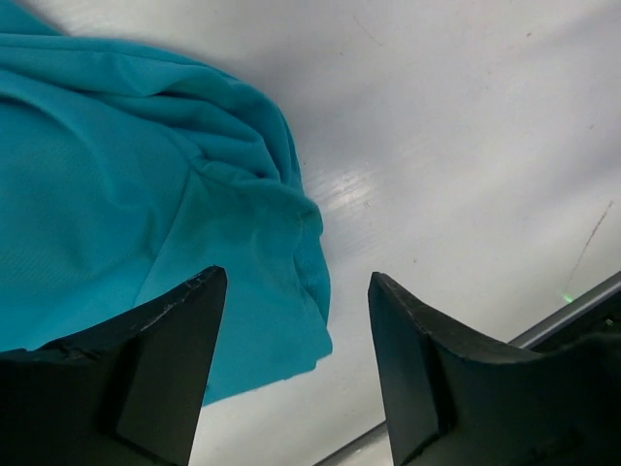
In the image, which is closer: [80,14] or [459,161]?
[80,14]

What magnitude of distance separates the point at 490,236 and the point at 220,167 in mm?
220

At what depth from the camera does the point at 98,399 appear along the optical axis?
0.208 feet

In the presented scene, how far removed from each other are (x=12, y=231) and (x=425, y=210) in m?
0.227

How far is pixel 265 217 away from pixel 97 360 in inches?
4.87

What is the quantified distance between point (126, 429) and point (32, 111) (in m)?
0.126

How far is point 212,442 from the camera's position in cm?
27.7

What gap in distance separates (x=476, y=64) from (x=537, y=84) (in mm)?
54

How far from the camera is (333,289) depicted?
262 millimetres

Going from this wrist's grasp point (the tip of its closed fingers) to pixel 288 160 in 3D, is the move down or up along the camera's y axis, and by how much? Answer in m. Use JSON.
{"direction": "up", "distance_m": 0.054}

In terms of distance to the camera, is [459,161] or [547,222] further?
[547,222]

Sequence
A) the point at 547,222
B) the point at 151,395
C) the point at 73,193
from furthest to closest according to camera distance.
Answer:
the point at 547,222 → the point at 73,193 → the point at 151,395

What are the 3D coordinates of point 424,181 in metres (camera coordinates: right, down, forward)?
(0.076, -0.037, 0.254)

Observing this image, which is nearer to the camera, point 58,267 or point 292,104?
point 58,267

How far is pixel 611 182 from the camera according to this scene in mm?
314

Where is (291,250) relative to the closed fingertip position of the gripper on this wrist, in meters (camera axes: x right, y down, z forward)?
(-0.004, -0.009, 0.056)

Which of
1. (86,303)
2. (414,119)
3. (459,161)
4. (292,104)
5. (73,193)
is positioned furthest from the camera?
(459,161)

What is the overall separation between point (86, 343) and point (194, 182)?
0.318ft

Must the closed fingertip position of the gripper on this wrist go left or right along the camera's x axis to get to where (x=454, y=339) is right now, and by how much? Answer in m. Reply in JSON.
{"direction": "right", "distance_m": 0.037}

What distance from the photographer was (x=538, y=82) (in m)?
0.254

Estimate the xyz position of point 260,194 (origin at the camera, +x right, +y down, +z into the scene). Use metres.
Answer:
(-0.022, -0.019, 0.171)

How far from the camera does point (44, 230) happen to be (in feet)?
0.476

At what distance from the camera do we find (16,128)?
13.7 centimetres

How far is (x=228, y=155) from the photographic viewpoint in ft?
0.547

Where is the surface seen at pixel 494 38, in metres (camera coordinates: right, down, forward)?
(0.113, -0.122, 0.232)

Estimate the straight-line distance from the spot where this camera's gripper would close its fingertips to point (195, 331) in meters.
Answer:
0.046

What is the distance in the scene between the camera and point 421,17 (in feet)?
0.700
